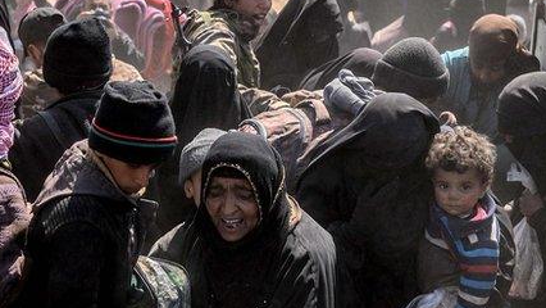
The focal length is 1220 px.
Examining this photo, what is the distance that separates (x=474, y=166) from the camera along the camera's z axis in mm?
3694

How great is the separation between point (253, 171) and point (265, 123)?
1.19m

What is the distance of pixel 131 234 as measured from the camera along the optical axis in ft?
9.94

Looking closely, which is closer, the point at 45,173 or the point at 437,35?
the point at 45,173

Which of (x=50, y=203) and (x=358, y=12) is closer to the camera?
(x=50, y=203)

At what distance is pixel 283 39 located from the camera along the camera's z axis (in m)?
5.45

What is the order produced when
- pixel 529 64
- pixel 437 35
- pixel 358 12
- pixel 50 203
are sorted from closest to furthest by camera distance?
pixel 50 203 < pixel 529 64 < pixel 437 35 < pixel 358 12

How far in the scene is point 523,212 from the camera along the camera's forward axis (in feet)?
14.0

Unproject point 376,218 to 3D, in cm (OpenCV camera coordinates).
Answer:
(33, 20, 385)

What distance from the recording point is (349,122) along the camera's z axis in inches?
170

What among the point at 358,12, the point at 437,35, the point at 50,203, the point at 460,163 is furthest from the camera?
the point at 358,12

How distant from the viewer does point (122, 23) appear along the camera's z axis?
6.68m

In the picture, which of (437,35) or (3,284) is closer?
(3,284)

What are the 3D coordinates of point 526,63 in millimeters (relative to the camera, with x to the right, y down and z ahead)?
(1070, -381, 5188)

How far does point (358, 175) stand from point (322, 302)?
2.68ft

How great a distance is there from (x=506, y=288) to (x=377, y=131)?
2.43 ft

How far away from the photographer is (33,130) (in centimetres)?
380

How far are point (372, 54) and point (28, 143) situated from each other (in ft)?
5.48

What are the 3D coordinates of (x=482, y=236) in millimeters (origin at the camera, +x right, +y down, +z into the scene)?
(649, 256, 3782)

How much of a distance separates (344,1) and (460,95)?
277 centimetres

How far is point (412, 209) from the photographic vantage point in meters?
3.85

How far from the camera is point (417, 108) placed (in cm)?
386

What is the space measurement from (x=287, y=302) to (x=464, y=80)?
92.9 inches
